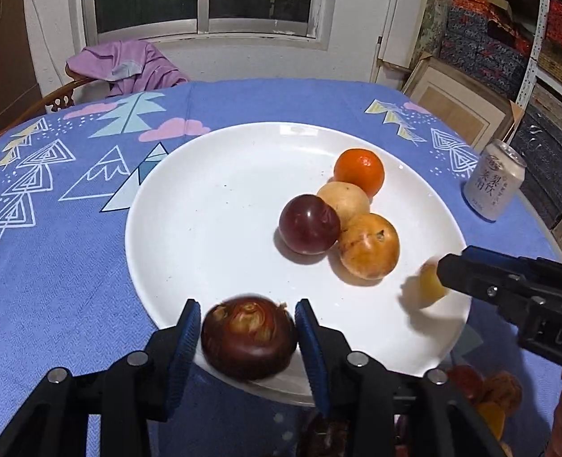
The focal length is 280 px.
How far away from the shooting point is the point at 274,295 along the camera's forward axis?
17.1 centimetres

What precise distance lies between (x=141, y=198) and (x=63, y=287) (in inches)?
3.56

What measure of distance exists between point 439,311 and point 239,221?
6.41 inches

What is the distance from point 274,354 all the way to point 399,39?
1586 mm

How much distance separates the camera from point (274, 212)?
22.2cm

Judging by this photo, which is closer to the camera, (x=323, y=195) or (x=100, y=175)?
(x=323, y=195)

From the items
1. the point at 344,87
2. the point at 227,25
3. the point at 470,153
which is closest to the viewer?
the point at 470,153

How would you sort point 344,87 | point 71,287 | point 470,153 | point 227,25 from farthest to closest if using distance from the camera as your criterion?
point 227,25 → point 344,87 → point 470,153 → point 71,287

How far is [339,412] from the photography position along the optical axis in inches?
2.54

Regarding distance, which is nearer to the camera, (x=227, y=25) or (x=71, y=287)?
(x=71, y=287)

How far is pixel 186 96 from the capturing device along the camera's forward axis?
0.36 meters

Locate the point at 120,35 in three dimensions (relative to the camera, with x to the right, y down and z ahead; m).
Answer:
(-0.707, -0.924, 0.886)

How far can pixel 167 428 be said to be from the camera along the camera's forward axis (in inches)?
4.28

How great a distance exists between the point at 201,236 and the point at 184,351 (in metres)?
0.12

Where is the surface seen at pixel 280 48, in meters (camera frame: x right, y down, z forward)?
(0.022, -0.835, 1.083)

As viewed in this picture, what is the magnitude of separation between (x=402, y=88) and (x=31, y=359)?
1.73 m

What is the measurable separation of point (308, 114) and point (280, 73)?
0.99 meters

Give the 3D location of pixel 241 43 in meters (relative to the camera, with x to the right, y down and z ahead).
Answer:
(-0.148, -0.833, 1.026)

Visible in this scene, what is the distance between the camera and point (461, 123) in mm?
979

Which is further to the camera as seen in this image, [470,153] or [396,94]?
[396,94]

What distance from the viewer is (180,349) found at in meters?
0.08

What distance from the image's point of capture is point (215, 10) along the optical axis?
95.3cm

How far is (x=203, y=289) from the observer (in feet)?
0.54
